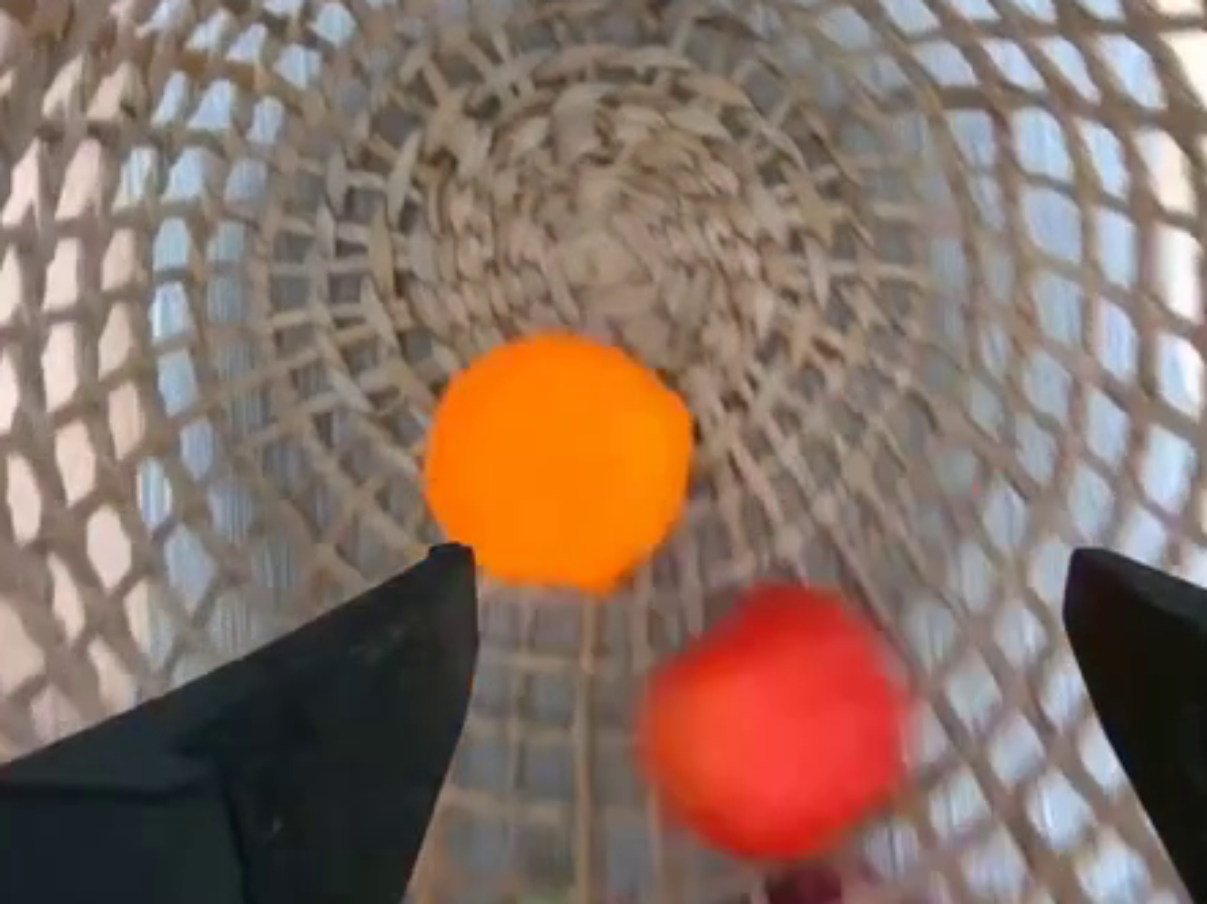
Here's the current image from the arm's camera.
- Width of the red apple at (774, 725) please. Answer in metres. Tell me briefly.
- Measured across, the red apple at (774, 725) comes to 0.068m.
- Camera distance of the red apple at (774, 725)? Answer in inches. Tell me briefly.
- The red apple at (774, 725) is at a depth of 8.1in.
